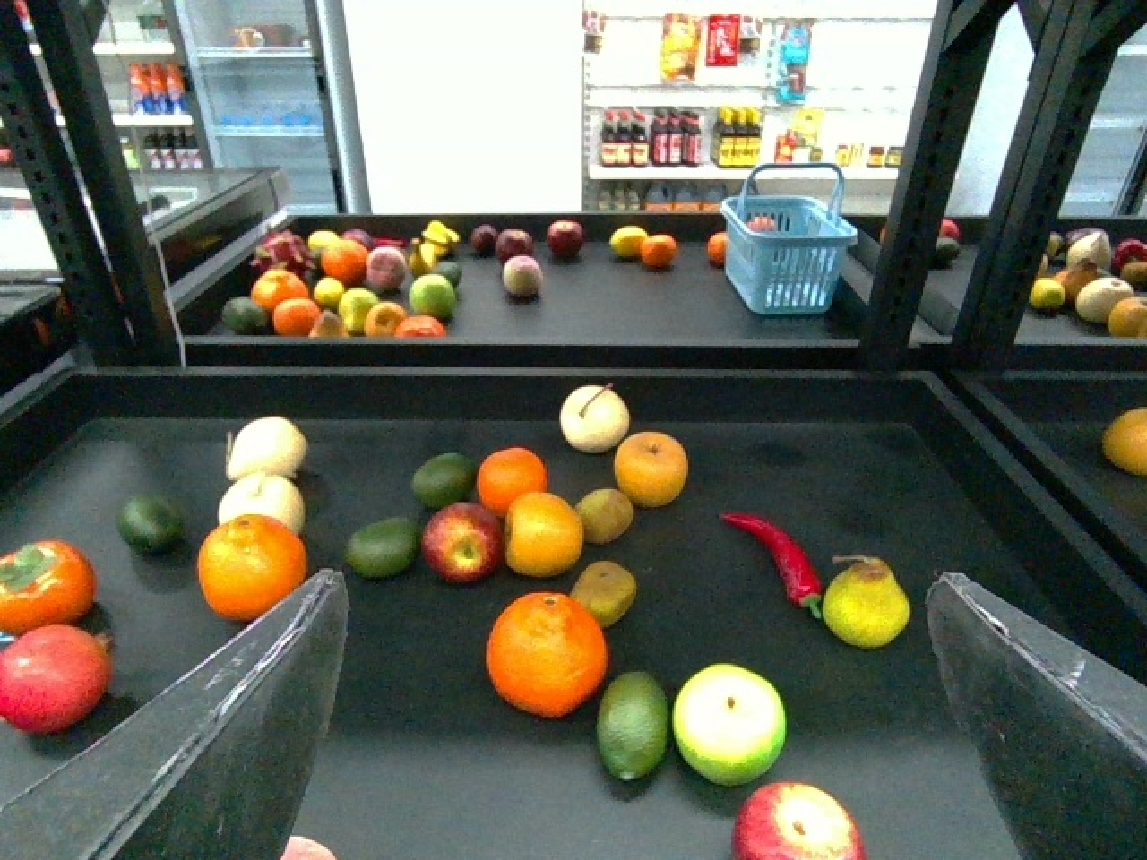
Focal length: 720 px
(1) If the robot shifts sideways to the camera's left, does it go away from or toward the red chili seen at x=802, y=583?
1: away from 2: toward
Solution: 1
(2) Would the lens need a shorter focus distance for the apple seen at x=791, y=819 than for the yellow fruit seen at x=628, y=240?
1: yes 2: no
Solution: 1
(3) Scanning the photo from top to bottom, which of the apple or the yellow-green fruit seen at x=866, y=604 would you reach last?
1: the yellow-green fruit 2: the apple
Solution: 2
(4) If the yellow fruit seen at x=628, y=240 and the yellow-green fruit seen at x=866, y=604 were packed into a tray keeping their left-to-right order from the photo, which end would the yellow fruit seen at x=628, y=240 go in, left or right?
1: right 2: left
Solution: 2
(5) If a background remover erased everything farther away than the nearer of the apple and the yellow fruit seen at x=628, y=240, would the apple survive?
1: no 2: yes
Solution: 2
